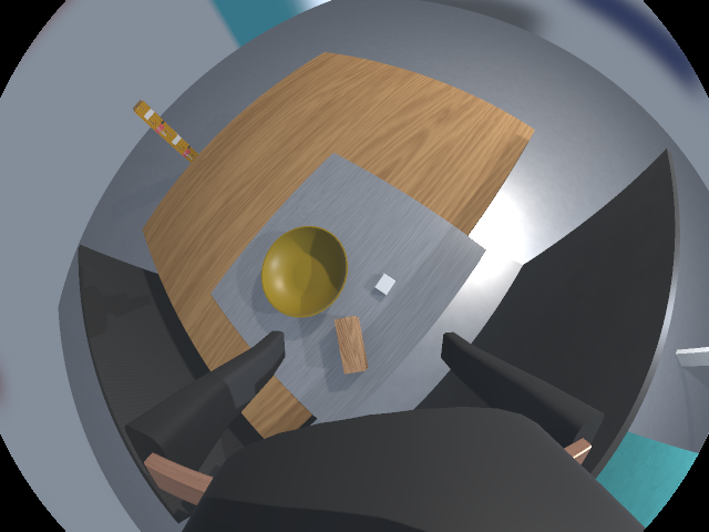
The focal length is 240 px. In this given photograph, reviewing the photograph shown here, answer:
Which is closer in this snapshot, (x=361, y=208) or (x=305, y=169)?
(x=361, y=208)

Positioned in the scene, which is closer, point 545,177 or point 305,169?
point 305,169

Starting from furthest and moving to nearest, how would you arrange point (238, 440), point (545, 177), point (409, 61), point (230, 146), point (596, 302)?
point (409, 61) > point (545, 177) > point (230, 146) > point (238, 440) > point (596, 302)

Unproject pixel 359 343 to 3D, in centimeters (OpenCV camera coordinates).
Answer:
(0.8, 12.7, 39.0)

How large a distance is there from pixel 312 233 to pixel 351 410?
1.147 feet

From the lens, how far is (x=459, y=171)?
19.16 inches

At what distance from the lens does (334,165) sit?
55.0cm

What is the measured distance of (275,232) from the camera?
53.0 cm

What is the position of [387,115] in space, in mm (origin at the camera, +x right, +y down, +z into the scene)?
(88, -406, 571)

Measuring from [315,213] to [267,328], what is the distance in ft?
0.876

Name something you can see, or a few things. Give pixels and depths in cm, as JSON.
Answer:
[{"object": "block", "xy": [384, 284], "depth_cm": 43.8}, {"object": "bowl", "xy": [304, 272], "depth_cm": 48.5}]

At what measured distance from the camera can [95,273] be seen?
1.579 feet

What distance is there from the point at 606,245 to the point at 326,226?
0.691 meters

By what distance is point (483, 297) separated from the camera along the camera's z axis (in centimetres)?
108.0

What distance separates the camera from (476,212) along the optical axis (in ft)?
1.491

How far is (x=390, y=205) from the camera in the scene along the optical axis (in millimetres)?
493

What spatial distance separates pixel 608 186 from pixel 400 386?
2045 mm

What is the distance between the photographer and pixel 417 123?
0.546 metres
